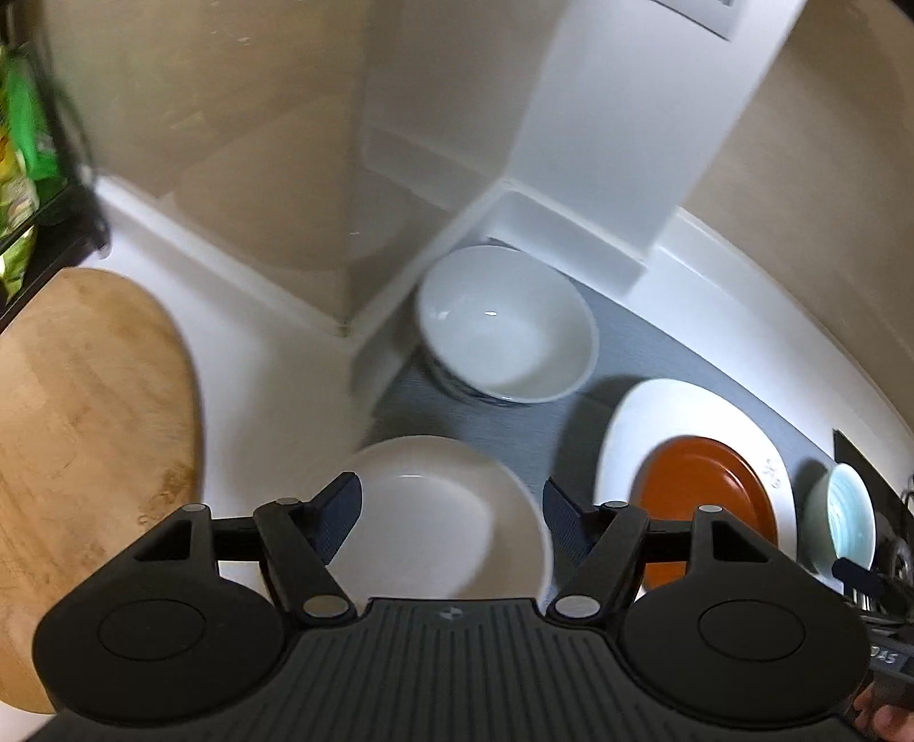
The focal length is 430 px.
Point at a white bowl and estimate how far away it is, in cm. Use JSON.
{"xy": [505, 322], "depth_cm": 31.8}
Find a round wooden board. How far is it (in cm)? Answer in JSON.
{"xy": [85, 428], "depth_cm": 20.6}
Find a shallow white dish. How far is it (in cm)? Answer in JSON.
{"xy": [434, 513], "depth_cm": 24.8}
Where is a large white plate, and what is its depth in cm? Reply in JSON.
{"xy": [674, 411], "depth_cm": 29.1}
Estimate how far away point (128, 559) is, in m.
0.063
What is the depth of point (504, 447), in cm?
27.9
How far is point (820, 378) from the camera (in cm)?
43.3
